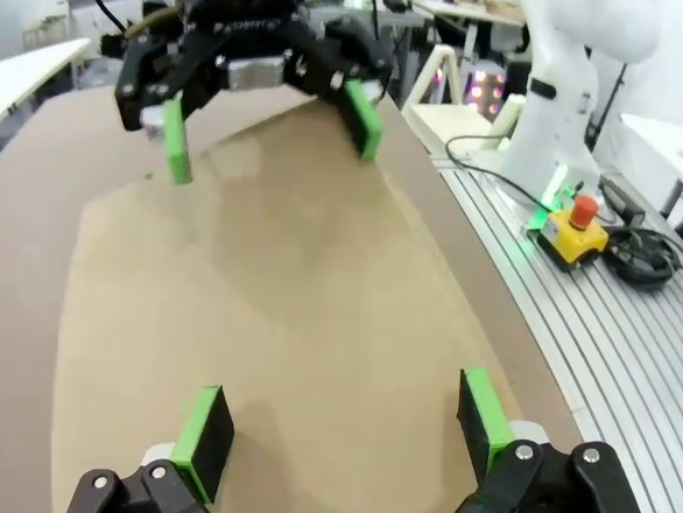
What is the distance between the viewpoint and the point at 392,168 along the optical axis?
1.511 feet

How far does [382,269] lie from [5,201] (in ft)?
1.482

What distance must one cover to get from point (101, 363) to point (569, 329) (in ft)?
1.686

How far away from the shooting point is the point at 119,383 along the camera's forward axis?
15.2 cm

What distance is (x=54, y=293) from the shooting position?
0.951ft

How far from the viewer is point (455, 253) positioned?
36.5 centimetres

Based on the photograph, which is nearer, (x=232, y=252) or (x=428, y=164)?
(x=232, y=252)

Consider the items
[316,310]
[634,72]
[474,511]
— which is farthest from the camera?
[634,72]

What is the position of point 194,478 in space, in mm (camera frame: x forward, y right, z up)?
(100, -40, -60)

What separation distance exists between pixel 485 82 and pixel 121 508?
253.3 centimetres

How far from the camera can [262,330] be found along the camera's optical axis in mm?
170

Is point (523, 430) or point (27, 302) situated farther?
point (27, 302)

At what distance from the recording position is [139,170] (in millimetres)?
427

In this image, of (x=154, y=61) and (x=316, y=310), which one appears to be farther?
(x=154, y=61)

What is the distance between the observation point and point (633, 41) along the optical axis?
1.329 feet

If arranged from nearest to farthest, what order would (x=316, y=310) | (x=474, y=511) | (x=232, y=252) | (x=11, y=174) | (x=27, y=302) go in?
(x=474, y=511)
(x=316, y=310)
(x=232, y=252)
(x=27, y=302)
(x=11, y=174)

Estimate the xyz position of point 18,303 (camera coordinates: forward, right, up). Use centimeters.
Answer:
(27.7, -26.8, -3.7)

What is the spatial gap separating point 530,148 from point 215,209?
56.3 centimetres

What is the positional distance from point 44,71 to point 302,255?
931mm

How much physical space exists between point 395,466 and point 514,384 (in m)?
0.175

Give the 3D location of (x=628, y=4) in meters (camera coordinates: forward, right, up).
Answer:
(0.373, 0.358, 0.319)

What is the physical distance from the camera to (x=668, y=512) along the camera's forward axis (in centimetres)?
29.6

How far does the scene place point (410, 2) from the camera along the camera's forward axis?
1.980 m
